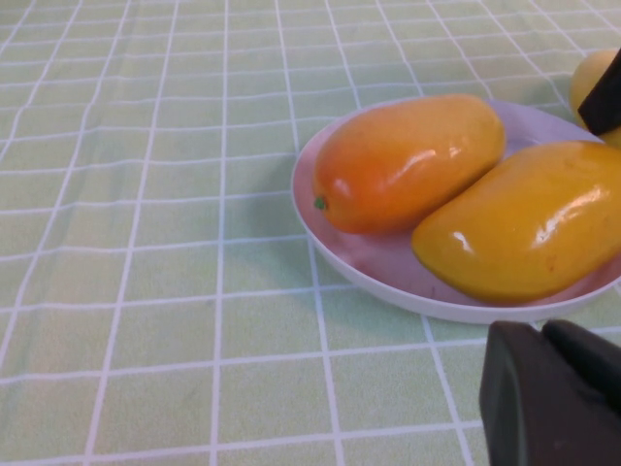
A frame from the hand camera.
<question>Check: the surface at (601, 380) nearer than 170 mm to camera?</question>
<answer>yes</answer>
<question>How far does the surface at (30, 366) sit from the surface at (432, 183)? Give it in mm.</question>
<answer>200</answer>
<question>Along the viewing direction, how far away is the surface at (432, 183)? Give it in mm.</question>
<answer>280</answer>
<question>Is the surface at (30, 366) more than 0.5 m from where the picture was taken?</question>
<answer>no</answer>
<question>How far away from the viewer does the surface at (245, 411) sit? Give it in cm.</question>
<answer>24.0</answer>
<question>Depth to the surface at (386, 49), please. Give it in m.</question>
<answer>0.483</answer>
